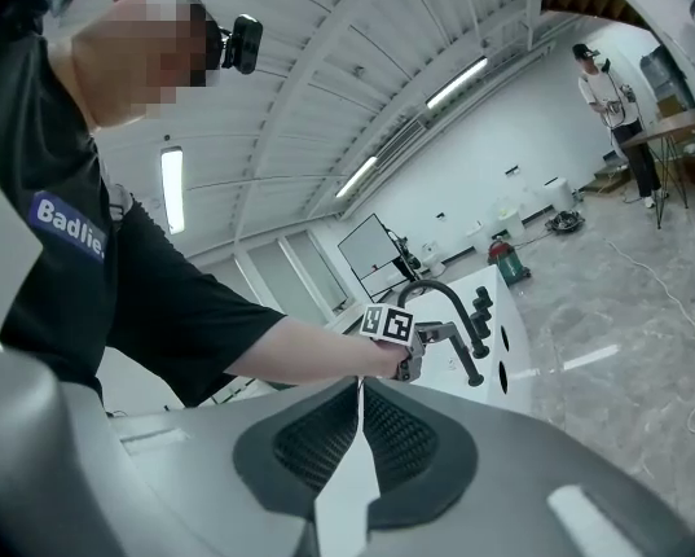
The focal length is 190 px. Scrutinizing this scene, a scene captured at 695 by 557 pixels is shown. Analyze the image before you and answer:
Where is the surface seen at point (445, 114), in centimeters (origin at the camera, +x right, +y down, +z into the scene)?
(204.0, -354.0, 316.1)

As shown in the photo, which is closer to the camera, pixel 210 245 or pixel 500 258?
pixel 500 258

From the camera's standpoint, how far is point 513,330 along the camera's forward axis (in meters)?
0.766

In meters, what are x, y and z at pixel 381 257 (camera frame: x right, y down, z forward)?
(0.655, -0.421, 3.771)

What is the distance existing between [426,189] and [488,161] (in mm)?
1496

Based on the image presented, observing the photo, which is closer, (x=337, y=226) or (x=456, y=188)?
(x=456, y=188)

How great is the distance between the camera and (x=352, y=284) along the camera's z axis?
15.876 ft

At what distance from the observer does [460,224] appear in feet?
12.920

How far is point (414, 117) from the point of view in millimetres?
2750

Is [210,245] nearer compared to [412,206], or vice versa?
[210,245]

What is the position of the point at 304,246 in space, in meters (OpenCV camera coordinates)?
(-1.036, -0.765, 4.673)

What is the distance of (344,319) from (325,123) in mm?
3703

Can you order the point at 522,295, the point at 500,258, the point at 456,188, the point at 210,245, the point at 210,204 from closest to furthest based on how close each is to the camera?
the point at 522,295 → the point at 500,258 → the point at 210,204 → the point at 210,245 → the point at 456,188

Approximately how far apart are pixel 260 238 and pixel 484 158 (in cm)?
497.1

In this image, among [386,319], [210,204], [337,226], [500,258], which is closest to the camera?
[386,319]

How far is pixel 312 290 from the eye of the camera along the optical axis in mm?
4321

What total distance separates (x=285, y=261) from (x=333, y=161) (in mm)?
2290

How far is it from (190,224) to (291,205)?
2.069 m

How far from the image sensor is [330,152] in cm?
307.6

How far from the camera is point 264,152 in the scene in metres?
2.038

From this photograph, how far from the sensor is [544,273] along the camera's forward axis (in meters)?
1.435

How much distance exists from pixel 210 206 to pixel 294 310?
2435mm

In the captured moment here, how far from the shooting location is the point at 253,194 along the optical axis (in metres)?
2.654
